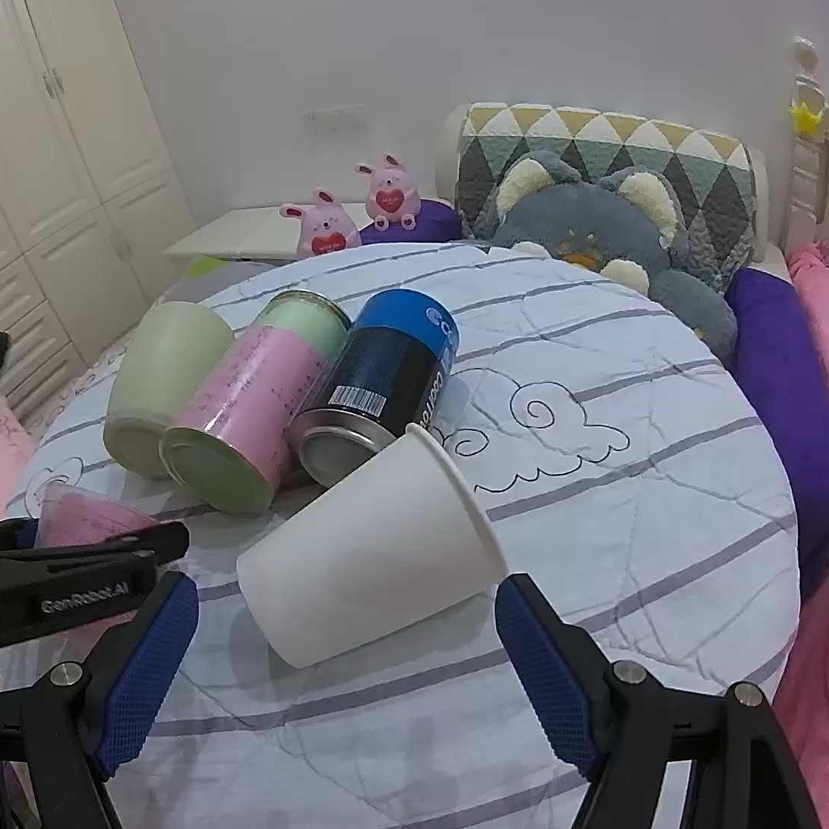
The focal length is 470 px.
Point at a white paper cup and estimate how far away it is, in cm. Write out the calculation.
Pixel: (397, 542)
Endpoints: (252, 615), (472, 493)
Size in pixels = sqrt((472 - 252)**2 + (615 - 493)**2) = 252 px
Real size ~ 8.5 cm
Depth = focal length * real size / size in pixels = 470 * 8.5 / 252 = 15.9 cm
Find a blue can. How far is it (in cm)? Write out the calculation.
Pixel: (388, 375)
Endpoints: (332, 364), (429, 423)
Size in pixels = sqrt((429 - 332)**2 + (423 - 364)**2) = 114 px
Real size ~ 5.4 cm
Depth = focal length * real size / size in pixels = 470 * 5.4 / 114 = 22.3 cm
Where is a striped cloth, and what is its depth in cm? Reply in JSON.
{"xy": [392, 778], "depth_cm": 14.0}
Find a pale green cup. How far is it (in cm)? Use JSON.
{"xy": [178, 341], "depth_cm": 27.8}
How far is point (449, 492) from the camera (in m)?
0.15
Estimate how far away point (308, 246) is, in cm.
71.8
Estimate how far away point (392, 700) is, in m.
0.16
